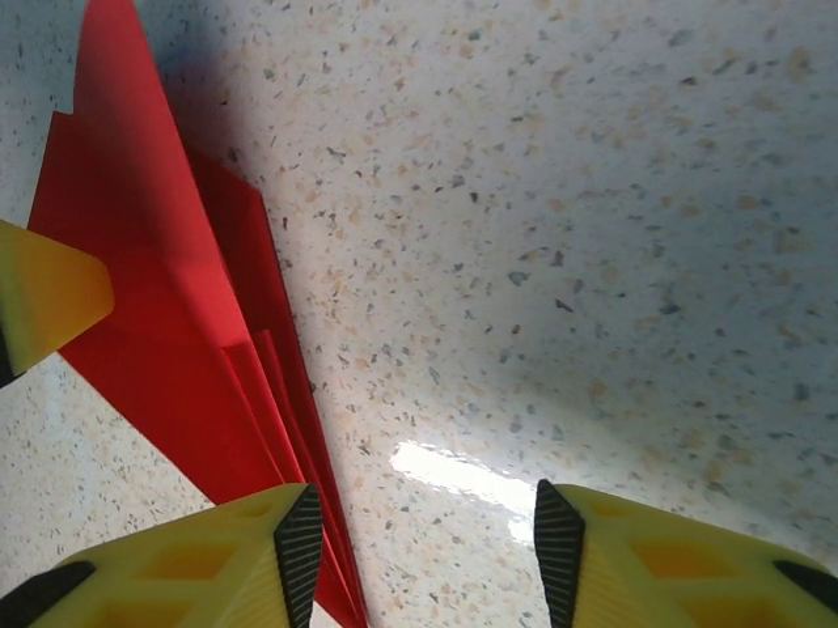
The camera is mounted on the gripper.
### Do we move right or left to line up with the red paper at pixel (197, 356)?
left

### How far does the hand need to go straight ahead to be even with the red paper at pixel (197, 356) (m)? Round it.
0.08 m

